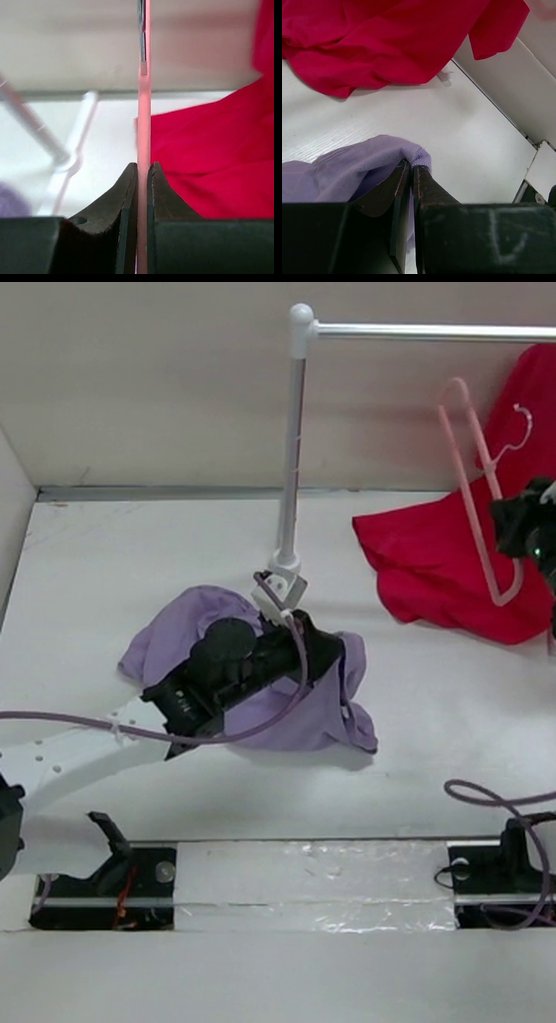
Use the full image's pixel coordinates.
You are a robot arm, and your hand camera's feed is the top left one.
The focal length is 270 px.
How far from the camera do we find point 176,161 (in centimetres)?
51.4

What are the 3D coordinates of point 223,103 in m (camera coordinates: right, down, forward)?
(0.187, -0.072, 0.576)

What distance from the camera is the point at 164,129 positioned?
0.583 metres

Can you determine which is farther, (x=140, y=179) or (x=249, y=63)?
(x=249, y=63)

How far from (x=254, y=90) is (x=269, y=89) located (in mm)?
59

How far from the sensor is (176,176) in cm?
51.3

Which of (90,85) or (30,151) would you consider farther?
(90,85)

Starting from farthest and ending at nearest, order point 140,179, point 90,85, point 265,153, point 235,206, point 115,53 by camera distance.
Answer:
1. point 90,85
2. point 115,53
3. point 265,153
4. point 235,206
5. point 140,179

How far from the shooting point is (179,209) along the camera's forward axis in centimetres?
8.3

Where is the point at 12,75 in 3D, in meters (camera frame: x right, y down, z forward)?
(-0.339, -0.168, 0.766)

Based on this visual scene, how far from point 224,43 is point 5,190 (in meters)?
0.534

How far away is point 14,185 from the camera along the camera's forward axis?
0.610 meters

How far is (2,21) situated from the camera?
2.001 ft

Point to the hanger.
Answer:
(143, 103)

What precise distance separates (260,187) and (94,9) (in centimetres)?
45.3

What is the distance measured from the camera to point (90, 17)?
55.3cm

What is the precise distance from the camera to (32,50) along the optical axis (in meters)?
0.668

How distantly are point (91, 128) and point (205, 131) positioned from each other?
0.263 metres
